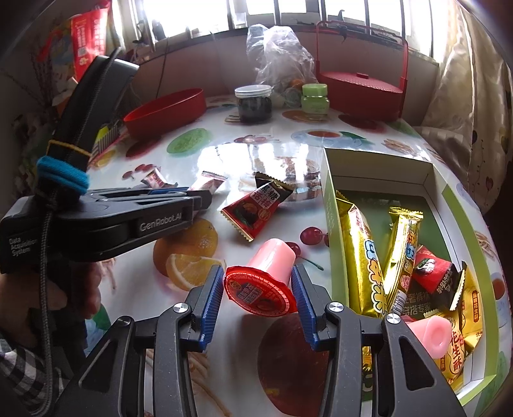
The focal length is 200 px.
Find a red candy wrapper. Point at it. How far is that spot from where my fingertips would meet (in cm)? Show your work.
Where the fingertips would meet: at (257, 272), depth: about 12.9 cm
Red candy wrapper: at (250, 213), depth: about 16.9 cm
Forward = object depth - fingertip depth = 16.9 - 12.9 = 4.0 cm
Right of the fingertips: about -0.6 cm
Down from the fingertips: about -4.1 cm
Distance = sqrt(forward^2 + right^2 + down^2) = sqrt(4.0^2 + (-0.6)^2 + (-4.1)^2) = 5.8 cm
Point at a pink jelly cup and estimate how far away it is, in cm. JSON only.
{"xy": [257, 285], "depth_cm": 10.1}
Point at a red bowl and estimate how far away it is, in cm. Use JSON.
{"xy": [166, 113], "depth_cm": 33.3}
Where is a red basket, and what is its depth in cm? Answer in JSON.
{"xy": [357, 94], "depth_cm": 30.6}
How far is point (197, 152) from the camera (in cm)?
27.9
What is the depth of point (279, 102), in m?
0.37
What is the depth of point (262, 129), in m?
0.31
